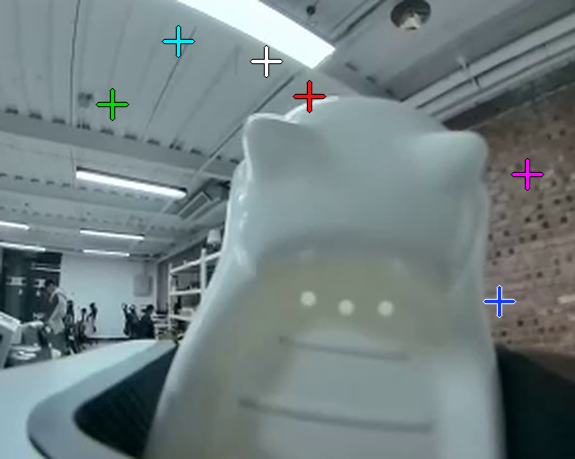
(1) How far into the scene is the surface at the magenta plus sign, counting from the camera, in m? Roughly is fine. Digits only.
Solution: 1.5
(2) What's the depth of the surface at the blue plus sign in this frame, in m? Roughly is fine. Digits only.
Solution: 1.6
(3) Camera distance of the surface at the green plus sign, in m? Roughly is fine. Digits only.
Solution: 2.2
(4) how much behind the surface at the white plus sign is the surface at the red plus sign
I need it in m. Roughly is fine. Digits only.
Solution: 0.4
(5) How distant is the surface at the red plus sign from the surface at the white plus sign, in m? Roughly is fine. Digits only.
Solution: 0.5
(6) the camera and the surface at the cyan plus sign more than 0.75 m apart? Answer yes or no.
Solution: yes
